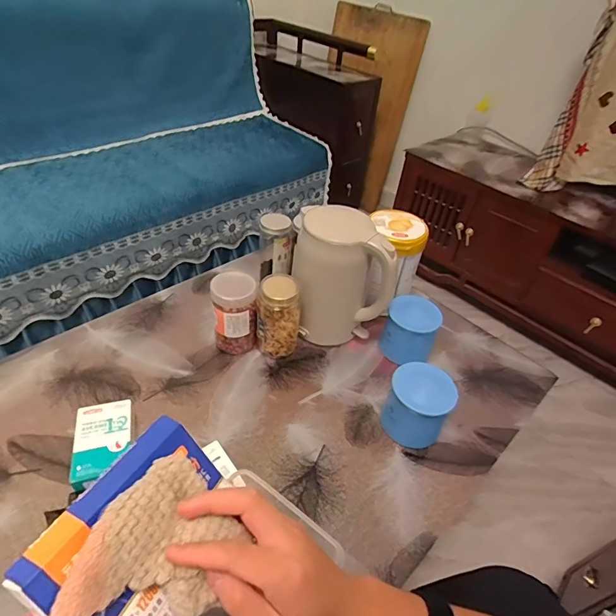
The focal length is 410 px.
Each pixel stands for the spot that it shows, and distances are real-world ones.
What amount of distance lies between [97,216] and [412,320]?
3.124 ft

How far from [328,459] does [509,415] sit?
13.81 inches

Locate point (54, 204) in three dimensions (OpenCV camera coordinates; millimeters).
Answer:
(-735, -301, 1196)

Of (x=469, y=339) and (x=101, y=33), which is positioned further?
(x=101, y=33)

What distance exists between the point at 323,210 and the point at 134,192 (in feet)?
2.792

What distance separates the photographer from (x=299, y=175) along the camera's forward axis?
5.453 feet

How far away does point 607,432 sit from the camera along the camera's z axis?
133.3 centimetres

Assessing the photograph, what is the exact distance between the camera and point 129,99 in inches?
60.11

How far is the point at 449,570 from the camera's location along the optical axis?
100.3cm

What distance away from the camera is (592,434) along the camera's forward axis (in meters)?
1.321

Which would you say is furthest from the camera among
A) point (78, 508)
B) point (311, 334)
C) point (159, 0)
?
point (159, 0)

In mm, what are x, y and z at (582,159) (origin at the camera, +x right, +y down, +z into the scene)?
(864, -468, 1299)

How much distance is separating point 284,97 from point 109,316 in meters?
1.364

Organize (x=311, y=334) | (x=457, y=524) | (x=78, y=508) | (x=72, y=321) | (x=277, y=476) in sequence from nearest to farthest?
1. (x=78, y=508)
2. (x=277, y=476)
3. (x=311, y=334)
4. (x=457, y=524)
5. (x=72, y=321)

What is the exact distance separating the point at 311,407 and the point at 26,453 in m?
0.441

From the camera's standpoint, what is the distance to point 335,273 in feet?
2.382

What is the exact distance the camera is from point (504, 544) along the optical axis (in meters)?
1.056

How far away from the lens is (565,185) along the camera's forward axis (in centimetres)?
140.1

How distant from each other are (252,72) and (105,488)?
1.908m

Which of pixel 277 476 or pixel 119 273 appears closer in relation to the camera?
pixel 277 476

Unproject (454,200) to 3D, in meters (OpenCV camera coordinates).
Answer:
(0.532, -0.390, 1.494)

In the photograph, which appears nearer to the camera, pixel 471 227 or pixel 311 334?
pixel 311 334

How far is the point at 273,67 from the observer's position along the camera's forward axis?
1725 millimetres
